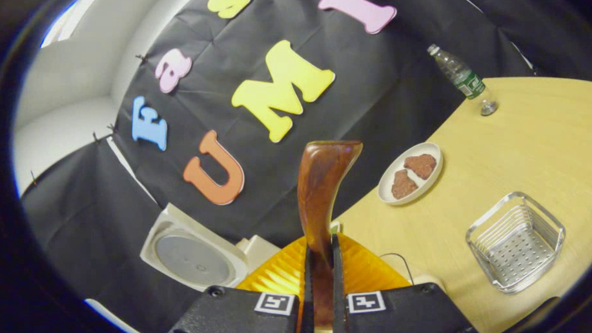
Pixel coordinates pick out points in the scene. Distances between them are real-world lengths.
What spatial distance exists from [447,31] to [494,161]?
639 millimetres

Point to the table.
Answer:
(551, 131)

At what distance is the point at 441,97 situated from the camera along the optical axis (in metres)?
0.565

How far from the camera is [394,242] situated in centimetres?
36.6

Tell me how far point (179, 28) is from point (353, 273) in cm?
118.3

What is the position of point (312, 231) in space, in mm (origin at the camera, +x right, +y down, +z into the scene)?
(9, 43, 115)

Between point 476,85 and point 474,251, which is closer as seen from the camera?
point 474,251

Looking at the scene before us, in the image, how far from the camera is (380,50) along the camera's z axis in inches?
21.62

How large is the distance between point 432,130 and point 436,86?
18.2 cm

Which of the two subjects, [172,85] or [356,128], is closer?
[356,128]

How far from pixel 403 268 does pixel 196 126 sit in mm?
907

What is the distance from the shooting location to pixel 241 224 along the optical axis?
0.878 m

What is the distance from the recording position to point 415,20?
474 mm

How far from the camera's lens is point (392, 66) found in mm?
563

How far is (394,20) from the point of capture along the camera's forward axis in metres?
0.494

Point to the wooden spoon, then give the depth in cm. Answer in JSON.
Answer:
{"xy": [321, 189], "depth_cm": 10.4}

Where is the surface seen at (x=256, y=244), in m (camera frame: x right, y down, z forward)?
(-0.140, 0.302, 0.658)

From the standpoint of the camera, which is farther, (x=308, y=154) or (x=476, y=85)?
(x=476, y=85)

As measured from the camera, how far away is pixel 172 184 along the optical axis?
2.986 feet
